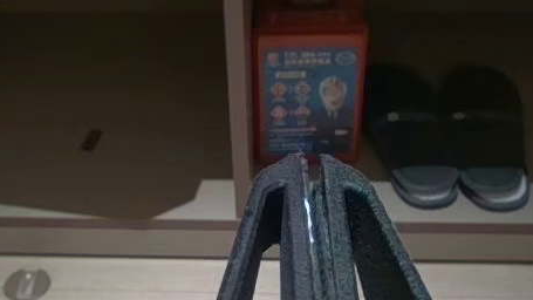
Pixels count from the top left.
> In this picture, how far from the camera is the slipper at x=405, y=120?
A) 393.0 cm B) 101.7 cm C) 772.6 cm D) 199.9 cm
B) 101.7 cm
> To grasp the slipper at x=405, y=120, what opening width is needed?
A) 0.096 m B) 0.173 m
A) 0.096 m
